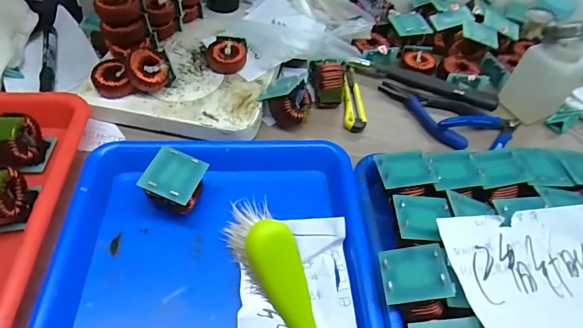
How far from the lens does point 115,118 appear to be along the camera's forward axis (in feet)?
1.378

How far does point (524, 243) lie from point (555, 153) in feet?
0.444

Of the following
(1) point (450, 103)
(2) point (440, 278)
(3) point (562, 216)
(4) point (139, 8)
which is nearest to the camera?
(2) point (440, 278)

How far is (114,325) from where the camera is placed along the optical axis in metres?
0.297

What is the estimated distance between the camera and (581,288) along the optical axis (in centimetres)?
29.0

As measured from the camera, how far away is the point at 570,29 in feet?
1.394

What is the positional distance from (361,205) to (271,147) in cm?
10.8

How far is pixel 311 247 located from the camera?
1.081 feet

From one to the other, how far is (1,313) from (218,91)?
0.279 m

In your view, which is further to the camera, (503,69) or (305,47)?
(503,69)

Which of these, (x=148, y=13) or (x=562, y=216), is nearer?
(x=562, y=216)

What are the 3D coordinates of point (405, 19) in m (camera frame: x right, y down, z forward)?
(0.157, -0.200, 0.541)

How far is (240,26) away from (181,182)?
0.258 m

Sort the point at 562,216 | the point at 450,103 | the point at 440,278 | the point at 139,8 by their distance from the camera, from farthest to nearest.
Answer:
the point at 450,103, the point at 139,8, the point at 562,216, the point at 440,278

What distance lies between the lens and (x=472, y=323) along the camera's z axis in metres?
0.262

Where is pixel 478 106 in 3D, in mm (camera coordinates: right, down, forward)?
(230, -71, 481)

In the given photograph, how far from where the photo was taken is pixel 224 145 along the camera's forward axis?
0.389 metres

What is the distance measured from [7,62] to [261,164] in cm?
32.1

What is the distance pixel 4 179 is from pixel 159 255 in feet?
0.466

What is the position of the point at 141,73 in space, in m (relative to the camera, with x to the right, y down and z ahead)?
(-0.155, -0.093, 0.404)

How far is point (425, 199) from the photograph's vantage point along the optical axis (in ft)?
1.119

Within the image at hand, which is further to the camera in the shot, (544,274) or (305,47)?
(305,47)

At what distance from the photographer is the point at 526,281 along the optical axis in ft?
0.936
